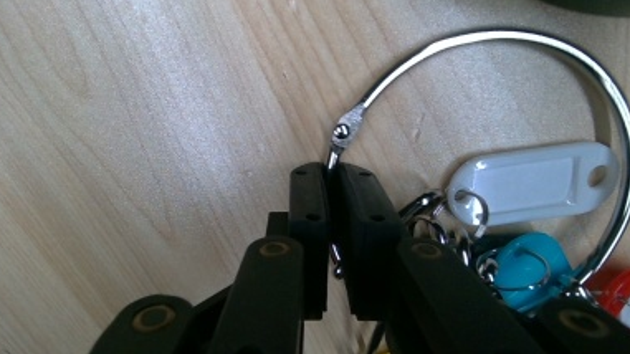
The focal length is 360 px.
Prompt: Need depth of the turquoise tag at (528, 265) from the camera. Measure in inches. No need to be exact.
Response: Estimated at 4 inches.

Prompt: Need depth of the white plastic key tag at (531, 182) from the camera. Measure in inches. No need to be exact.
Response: Estimated at 4 inches.

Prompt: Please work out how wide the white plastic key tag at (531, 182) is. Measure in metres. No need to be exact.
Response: roughly 0.02 metres

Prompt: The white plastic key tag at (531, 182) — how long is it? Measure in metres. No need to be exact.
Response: around 0.05 metres

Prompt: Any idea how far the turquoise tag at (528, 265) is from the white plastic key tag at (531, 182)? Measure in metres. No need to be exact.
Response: 0.02 metres or so.

